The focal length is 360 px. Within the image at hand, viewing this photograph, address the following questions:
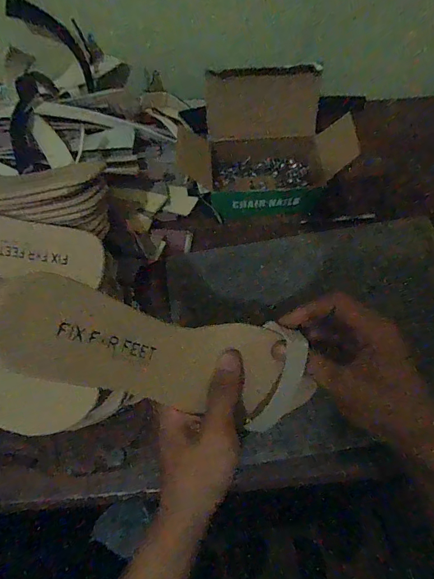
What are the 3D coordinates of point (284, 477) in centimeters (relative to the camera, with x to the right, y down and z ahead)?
(6.2, 17.4, 32.4)

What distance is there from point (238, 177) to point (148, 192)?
10.6 centimetres

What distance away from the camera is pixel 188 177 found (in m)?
0.411

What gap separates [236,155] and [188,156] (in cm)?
5.5

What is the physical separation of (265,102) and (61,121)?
21.5 cm

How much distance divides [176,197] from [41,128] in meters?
0.148

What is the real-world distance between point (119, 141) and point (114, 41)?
11.6 cm

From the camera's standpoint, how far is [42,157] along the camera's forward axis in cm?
36.5

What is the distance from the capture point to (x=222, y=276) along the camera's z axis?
0.380 m

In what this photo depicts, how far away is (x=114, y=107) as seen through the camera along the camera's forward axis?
15.94 inches

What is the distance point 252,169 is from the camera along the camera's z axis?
42.5 cm

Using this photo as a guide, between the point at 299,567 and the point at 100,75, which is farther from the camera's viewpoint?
the point at 100,75

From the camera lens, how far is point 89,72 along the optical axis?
1.268ft

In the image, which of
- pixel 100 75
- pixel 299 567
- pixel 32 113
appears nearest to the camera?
pixel 299 567

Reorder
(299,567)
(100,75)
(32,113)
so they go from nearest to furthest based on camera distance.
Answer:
1. (299,567)
2. (32,113)
3. (100,75)

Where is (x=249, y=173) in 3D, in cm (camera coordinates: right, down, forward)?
(3.8, -13.5, 42.5)

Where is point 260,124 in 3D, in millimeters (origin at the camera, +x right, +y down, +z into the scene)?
(48, -182, 406)

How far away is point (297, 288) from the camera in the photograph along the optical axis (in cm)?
36.6

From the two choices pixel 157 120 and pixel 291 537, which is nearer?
pixel 291 537

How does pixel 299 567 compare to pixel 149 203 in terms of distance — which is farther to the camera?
pixel 149 203

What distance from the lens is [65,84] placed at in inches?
16.67

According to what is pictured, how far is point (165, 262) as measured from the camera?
37.3 cm

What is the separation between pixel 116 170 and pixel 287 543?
1.277ft
